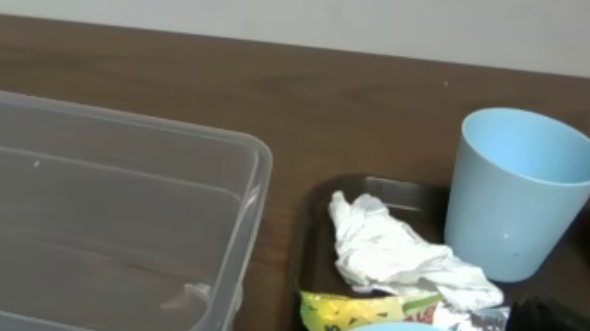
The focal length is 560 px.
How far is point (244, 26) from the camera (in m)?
0.610
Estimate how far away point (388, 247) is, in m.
0.310
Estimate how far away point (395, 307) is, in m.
0.285
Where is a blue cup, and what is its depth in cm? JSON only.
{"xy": [529, 180], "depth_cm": 27.5}
